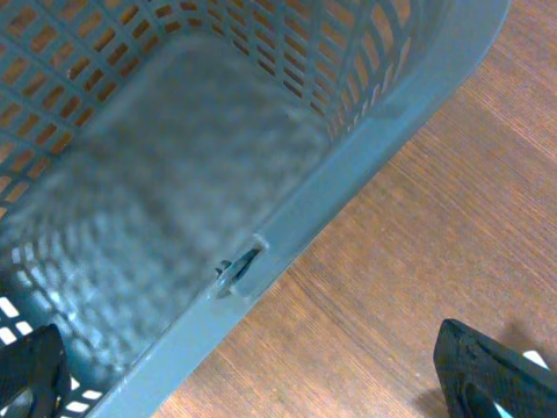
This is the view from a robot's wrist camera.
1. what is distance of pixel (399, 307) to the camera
38.9 centimetres
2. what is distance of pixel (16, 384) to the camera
7.4 centimetres
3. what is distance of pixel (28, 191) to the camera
39.6 centimetres
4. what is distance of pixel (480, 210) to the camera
39.5 centimetres
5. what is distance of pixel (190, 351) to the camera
13.6 centimetres
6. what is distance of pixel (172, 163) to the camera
39.7 centimetres
